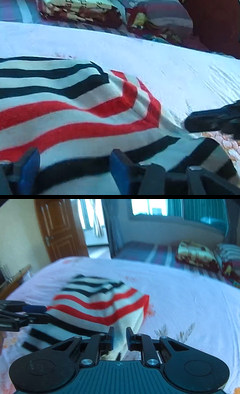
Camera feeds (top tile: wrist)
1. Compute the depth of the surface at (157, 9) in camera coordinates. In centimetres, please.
149.9 cm
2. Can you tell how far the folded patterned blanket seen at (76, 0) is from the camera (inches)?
48.0 in
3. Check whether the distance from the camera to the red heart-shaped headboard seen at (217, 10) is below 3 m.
yes
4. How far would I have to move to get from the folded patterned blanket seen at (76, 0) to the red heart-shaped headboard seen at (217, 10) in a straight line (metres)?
1.103 m
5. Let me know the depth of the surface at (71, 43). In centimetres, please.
44.5 cm
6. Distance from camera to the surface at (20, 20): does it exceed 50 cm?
yes
